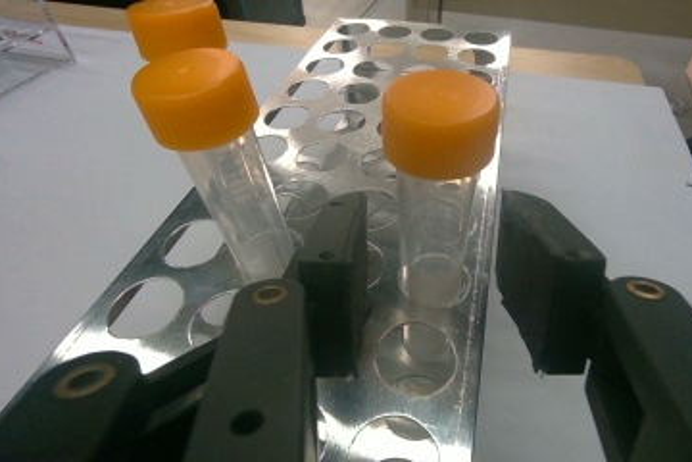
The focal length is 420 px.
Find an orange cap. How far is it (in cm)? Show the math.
Pixel: (193, 91)
Opposite edges: (144, 119), (247, 79)
Size in the image = sqrt((247 - 144)^2 + (119 - 79)^2) = 110 px
Real size: about 2.0 cm
Depth = focal length * real size / size in the image = 420 * 2.0 / 110 = 7.6 cm
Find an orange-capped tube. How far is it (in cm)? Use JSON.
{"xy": [173, 24], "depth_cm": 9.8}
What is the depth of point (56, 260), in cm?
21.2
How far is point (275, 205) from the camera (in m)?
0.105
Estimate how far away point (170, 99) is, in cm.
7.3
